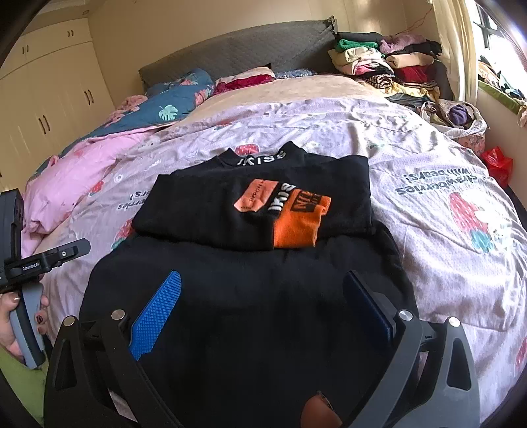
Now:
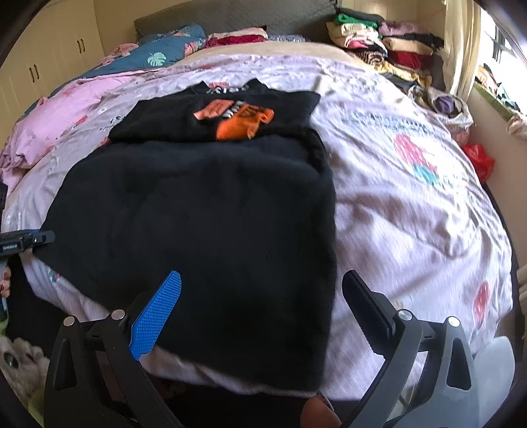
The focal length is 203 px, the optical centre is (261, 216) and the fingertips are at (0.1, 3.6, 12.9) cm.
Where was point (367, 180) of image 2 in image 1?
[442, 283]
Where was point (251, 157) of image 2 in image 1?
[328, 281]
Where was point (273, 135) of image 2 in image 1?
[341, 238]
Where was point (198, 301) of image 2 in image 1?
out of view
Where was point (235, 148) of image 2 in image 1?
[303, 265]
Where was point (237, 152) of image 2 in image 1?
[308, 273]
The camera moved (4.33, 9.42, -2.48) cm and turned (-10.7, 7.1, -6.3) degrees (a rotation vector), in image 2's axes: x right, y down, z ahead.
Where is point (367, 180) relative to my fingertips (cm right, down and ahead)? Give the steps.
Match in image 1: (442, 283)
Lens distortion: too large to triangulate
Depth by eye ≈ 18.9 cm
Right of the camera ≈ 11.1 cm
Down from the camera ≈ -3.7 cm
From the fingertips = (right, down, depth) − fingertips = (11.1, -3.7, 18.9) − (0.1, 3.6, 12.9) = (11.0, -7.3, 6.0) cm
If I closed now, would that point be between the fingertips? no
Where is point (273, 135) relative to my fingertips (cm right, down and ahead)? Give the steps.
Match in image 1: (341, 238)
Lens distortion: too large to triangulate
Depth by eye ≈ 24.2 cm
Right of the camera ≈ 1.5 cm
Down from the camera ≈ -10.2 cm
From the fingertips = (right, down, depth) − fingertips = (1.5, -10.2, 24.2) − (0.1, 3.6, 12.9) = (1.4, -13.8, 11.3) cm
If I closed now, would that point be between the fingertips? no
